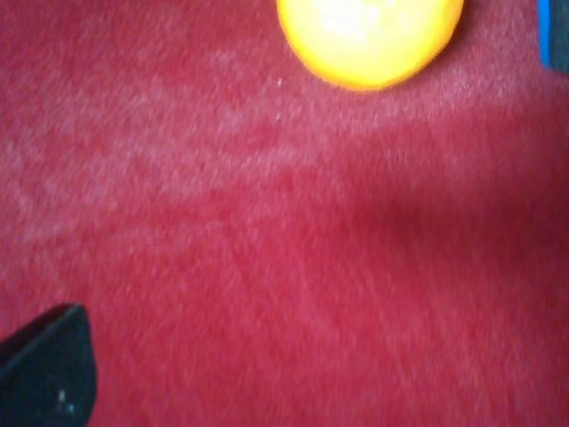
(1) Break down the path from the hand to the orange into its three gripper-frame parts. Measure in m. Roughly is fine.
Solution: 0.01 m right, 0.05 m up, 0.12 m forward
